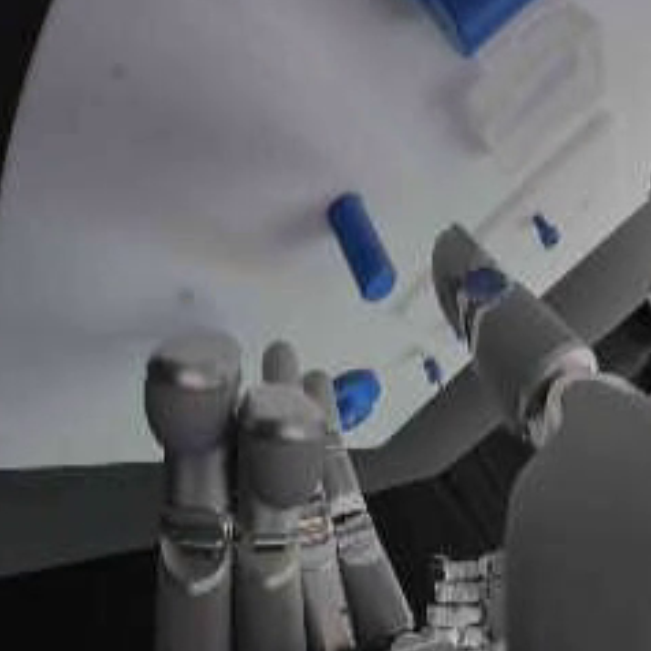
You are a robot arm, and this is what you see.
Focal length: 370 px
Tell me the distance from the viewpoint to the point at 222,247. I need it in cm. Use a full sentence.
=> The point at 222,247 is at a depth of 15.8cm.
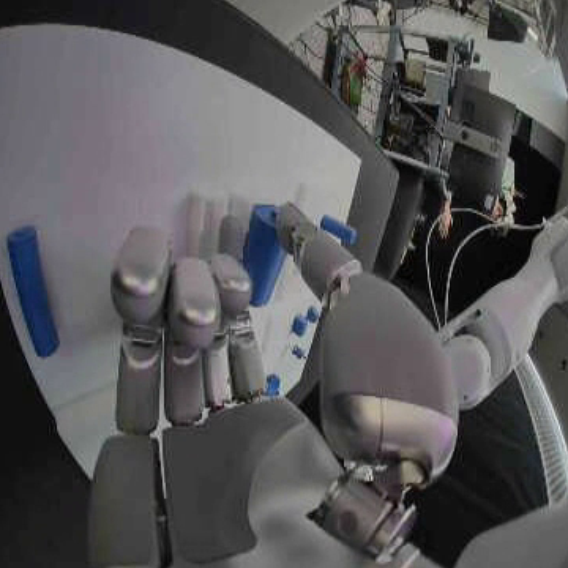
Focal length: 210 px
Tell me the distance from the viewpoint to the point at 97,145. I need it in cm. Use a full sentence.
=> The point at 97,145 is at a depth of 6.4cm.
